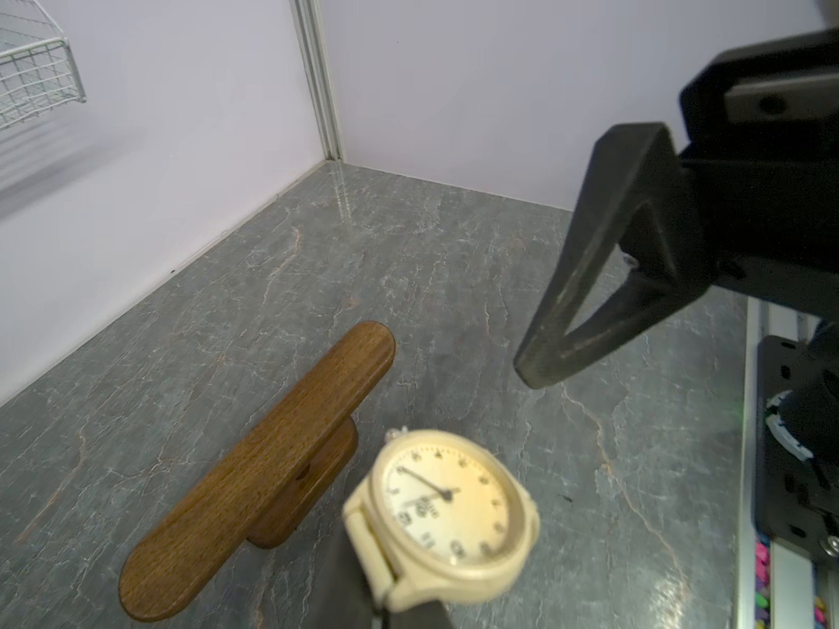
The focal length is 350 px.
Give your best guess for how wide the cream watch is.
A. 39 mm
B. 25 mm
A
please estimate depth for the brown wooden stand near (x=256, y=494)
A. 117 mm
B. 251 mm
B
